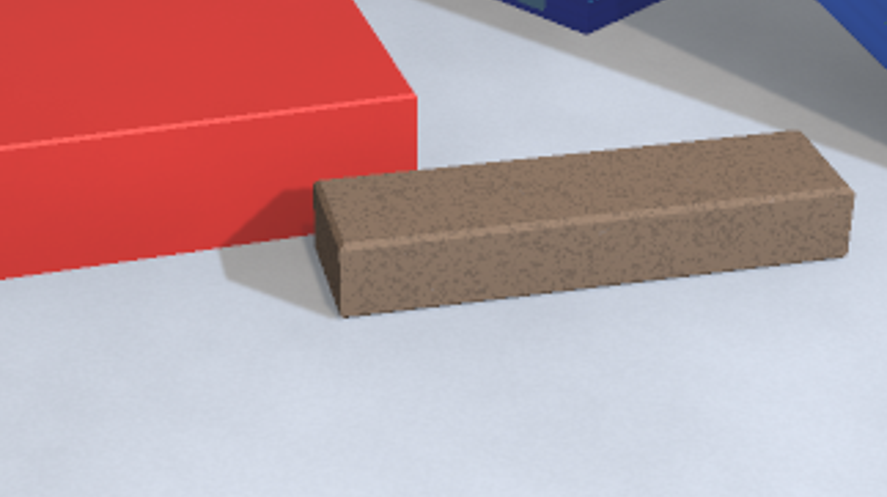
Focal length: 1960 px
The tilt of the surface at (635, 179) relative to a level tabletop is 0°.
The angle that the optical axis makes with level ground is 31°.
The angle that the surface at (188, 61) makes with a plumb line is 90°.
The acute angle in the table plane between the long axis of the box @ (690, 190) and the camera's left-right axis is 14°.
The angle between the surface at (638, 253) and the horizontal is 90°.
